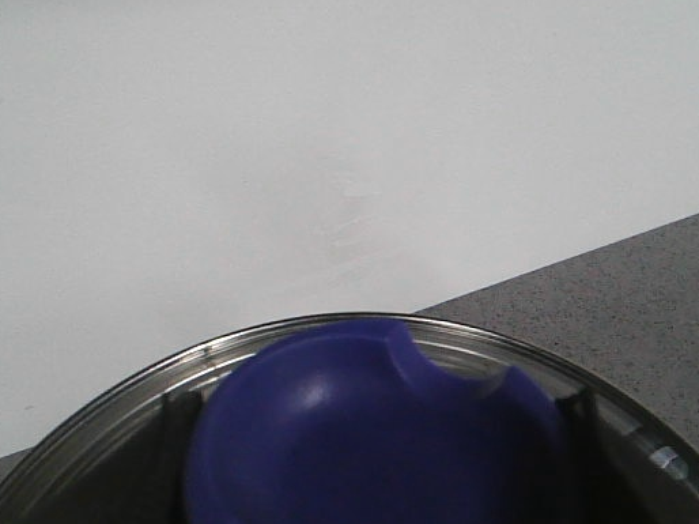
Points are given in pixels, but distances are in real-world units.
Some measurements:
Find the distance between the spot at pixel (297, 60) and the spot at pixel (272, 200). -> 78 mm
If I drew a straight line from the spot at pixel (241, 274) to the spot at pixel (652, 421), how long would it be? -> 263 mm
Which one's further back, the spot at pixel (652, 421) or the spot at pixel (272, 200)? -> The spot at pixel (272, 200)
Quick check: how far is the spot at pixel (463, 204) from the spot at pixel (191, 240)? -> 178 mm
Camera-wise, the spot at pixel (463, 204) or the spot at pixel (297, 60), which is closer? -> The spot at pixel (297, 60)
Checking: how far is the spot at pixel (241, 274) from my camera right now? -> 392 mm
